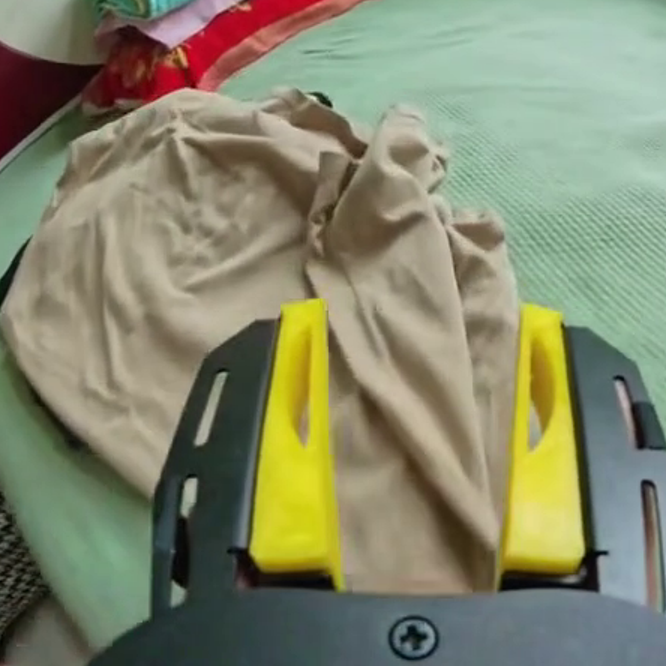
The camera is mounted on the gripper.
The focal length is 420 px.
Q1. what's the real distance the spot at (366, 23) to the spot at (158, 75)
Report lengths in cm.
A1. Close to 38.1 centimeters.

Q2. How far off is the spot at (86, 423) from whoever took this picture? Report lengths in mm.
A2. Its depth is about 279 millimeters.

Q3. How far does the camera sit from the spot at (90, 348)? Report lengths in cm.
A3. 30.7 centimeters, roughly.

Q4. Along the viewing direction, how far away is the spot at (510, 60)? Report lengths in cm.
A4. Looks like 43.1 centimeters.

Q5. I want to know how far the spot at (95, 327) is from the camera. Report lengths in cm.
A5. Its depth is about 31.4 centimeters.

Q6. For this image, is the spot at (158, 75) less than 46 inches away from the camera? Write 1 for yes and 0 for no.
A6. 1

